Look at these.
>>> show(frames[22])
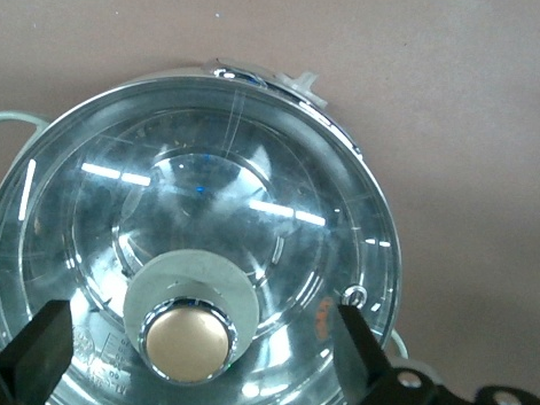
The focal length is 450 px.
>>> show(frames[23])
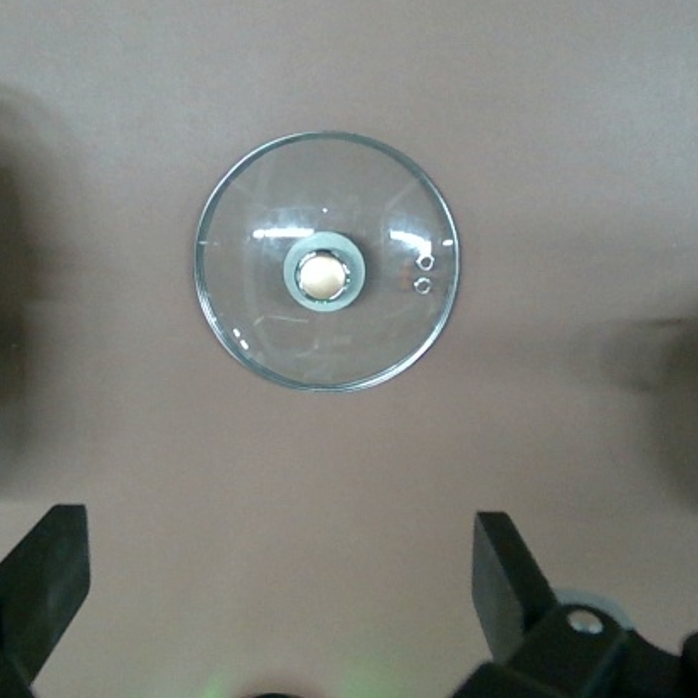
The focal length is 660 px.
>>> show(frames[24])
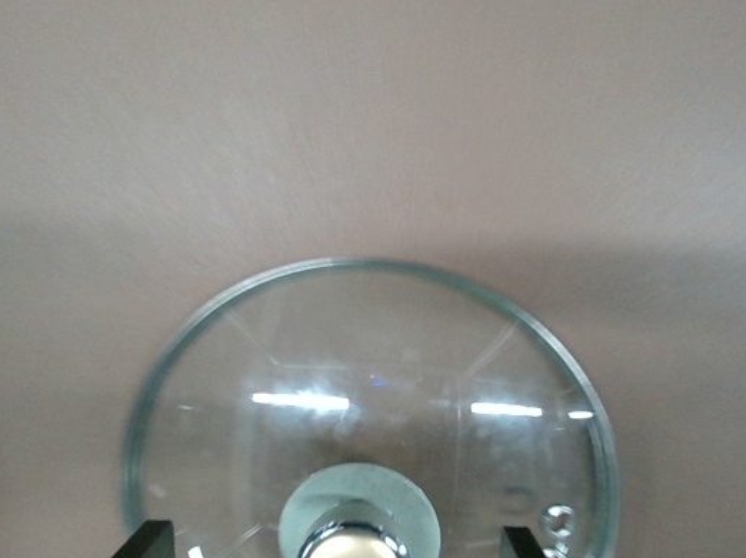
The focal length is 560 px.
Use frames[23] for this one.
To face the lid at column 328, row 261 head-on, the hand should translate 1 cm to the right and 6 cm up.
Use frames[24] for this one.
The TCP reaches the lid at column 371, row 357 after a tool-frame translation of 1 cm to the right, 5 cm up and 10 cm forward.
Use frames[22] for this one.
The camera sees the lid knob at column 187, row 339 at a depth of 20 cm.
